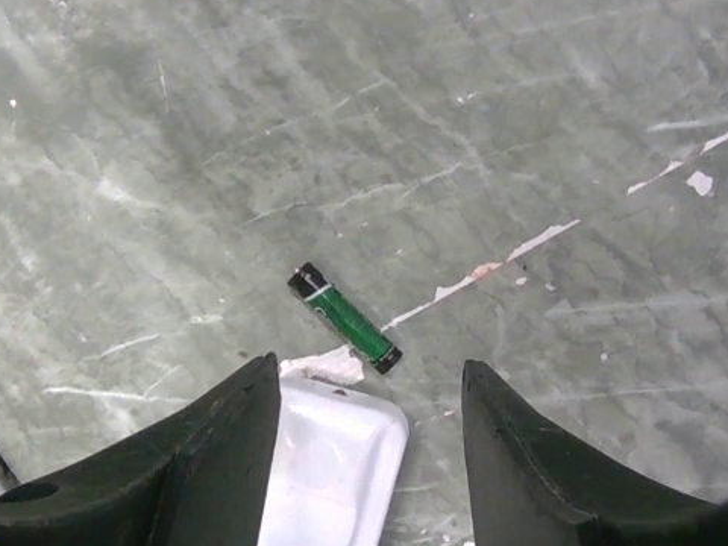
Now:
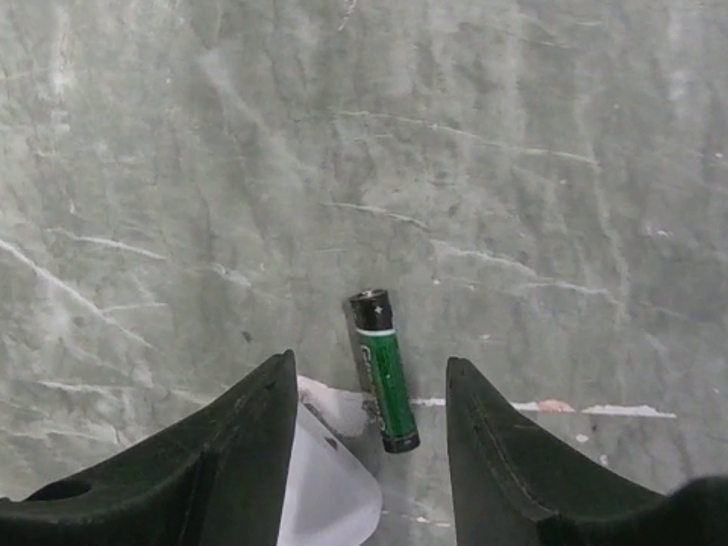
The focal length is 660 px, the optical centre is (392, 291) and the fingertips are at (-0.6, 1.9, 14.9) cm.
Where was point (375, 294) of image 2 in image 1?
[302, 269]
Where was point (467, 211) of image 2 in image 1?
[327, 173]
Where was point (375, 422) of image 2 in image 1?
[364, 360]
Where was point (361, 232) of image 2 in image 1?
[268, 234]
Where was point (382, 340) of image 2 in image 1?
[325, 295]
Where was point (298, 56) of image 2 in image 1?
[153, 147]
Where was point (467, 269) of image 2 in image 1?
[354, 212]
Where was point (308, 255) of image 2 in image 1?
[245, 272]
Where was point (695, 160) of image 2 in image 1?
[457, 30]
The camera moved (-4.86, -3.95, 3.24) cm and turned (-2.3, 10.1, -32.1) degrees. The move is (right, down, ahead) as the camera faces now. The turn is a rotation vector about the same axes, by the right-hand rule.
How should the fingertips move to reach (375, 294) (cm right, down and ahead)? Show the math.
Match in image 1: (302, 269)
Lens distortion: small
Without the rotation = (302, 269) rotated by (2.3, -10.1, 32.1) degrees = (219, 163)
Shift in x = 219 - 375 = -156 px
Pixels from centre = 219 - 392 = -173 px
Depth = (focal length * move right - pixels from centre * move ahead) / shift = (660 * (-4.86) - (-173) * 3.24) / (-156) = (-3207.6 - (-560.52)) / (-156) = -2647.08 / (-156) = 17.0 cm
Right of the camera = (x - centre x) * depth / focal length = (375 - 392) * 17.0 / 660 = -0.4 cm
Down from the camera = (y - centre y) * depth / focal length = (294 - 291) * 17.0 / 660 = 0.1 cm
Offset = (right, down, depth) - fingertips = (-0.4, 0.1, 17.0) - (-0.6, 1.9, 14.9) = (0.2, -1.8, 2.1) cm
Between the fingers? no
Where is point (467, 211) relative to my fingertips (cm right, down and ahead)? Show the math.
Match in image 1: (327, 173)
Lens distortion: small
Without the rotation = (327, 173) rotated by (2.3, -10.1, 32.1) degrees = (295, 94)
Shift in x = 295 - 467 = -172 px
Pixels from centre = 295 - 392 = -97 px
Depth = (focal length * move right - pixels from centre * move ahead) / shift = (660 * (-4.86) - (-97) * 3.24) / (-172) = (-3207.6 - (-314.28)) / (-172) = -2893.32 / (-172) = 16.8 cm
Right of the camera = (x - centre x) * depth / focal length = (467 - 392) * 16.8 / 660 = 1.9 cm
Down from the camera = (y - centre y) * depth / focal length = (211 - 291) * 16.8 / 660 = -2.0 cm
Offset = (right, down, depth) - fingertips = (1.9, -2.0, 16.8) - (-0.6, 1.9, 14.9) = (2.5, -3.9, 1.9) cm
Between the fingers? no
